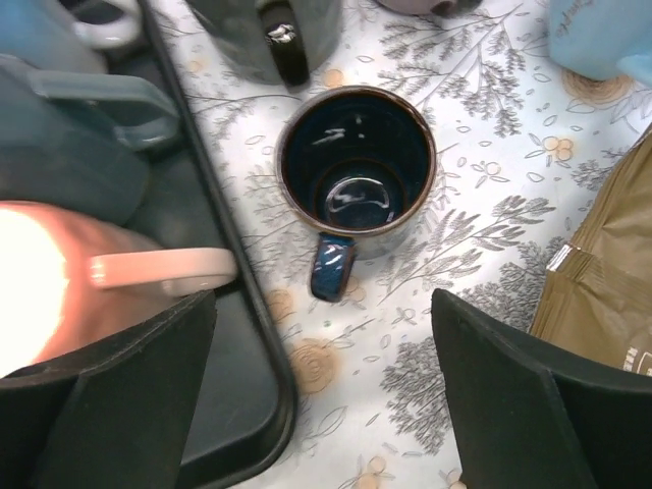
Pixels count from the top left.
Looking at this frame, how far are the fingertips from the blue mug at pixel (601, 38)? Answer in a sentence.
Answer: From the end effector fingertips to the blue mug at pixel (601, 38) it is 7.4 in.
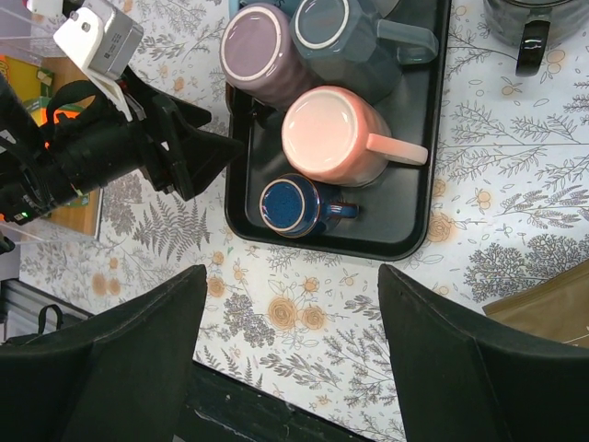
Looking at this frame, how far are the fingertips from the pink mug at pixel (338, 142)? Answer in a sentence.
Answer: From the end effector fingertips to the pink mug at pixel (338, 142) it is 7.3 in.
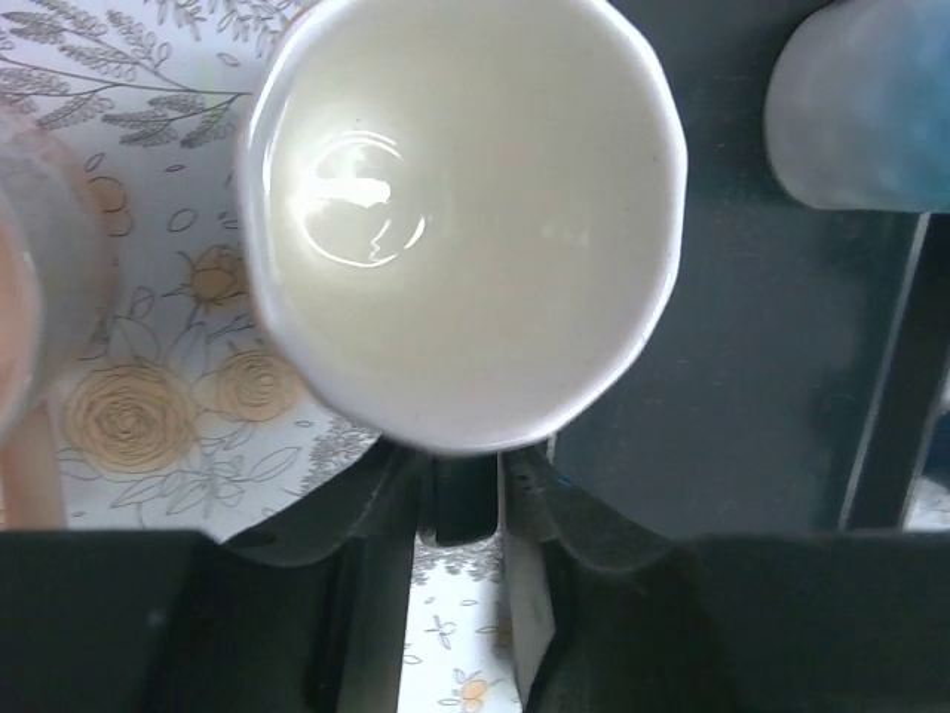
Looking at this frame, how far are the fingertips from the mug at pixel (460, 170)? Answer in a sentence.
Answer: From the end effector fingertips to the mug at pixel (460, 170) it is 2.5 in.
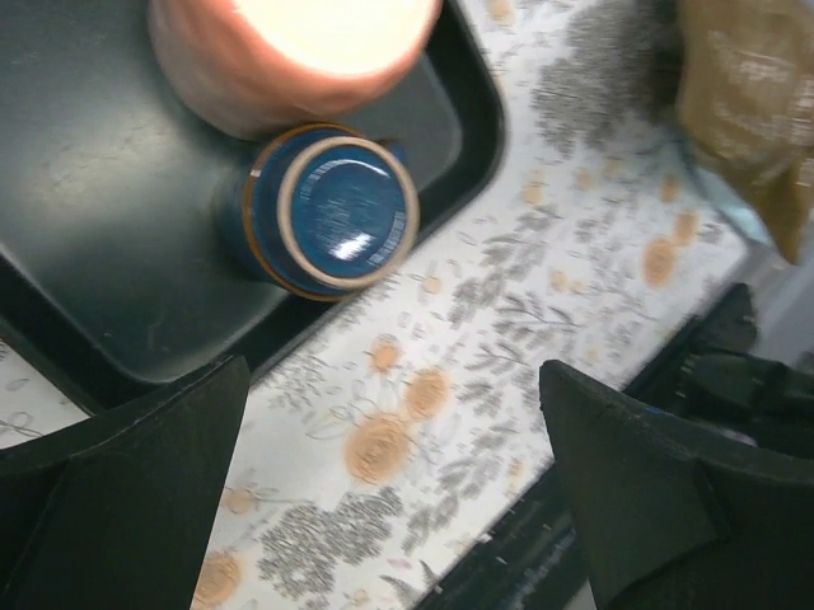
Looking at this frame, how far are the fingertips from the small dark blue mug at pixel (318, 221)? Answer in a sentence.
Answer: From the end effector fingertips to the small dark blue mug at pixel (318, 221) it is 2.1 in.
